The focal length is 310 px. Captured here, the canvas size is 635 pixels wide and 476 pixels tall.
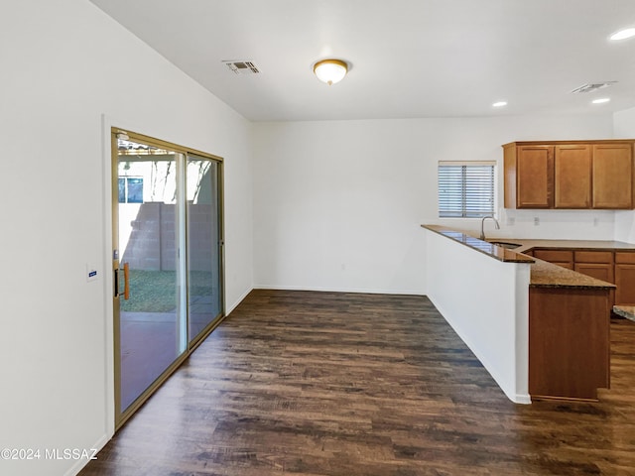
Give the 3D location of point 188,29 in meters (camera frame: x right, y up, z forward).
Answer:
(-0.97, 1.56, 2.35)

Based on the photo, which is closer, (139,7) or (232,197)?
(139,7)

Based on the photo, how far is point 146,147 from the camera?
2.58 metres

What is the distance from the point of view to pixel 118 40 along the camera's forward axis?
2.21 meters

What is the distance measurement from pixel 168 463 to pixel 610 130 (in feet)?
22.2

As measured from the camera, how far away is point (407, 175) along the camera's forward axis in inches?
204

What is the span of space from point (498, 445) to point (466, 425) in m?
0.22

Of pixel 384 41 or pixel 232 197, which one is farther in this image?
pixel 232 197

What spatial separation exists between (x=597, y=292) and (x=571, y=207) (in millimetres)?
2863

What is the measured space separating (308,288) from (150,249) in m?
3.19

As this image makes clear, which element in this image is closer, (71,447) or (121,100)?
(71,447)

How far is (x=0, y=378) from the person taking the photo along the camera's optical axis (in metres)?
1.42

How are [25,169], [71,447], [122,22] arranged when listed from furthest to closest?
[122,22]
[71,447]
[25,169]

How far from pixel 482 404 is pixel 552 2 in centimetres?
287

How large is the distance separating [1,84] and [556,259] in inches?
220

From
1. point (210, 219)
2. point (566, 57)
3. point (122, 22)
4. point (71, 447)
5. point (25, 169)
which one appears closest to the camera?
point (25, 169)

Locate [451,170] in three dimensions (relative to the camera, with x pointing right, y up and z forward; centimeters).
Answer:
(221, 112, 517)

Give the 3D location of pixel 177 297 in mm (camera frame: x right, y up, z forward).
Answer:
(-1415, -605, 3166)

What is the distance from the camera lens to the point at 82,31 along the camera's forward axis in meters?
1.88

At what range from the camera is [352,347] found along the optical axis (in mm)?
3387

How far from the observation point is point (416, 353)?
3.25 metres

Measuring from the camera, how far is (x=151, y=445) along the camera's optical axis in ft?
6.68

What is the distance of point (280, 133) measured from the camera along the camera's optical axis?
537 centimetres
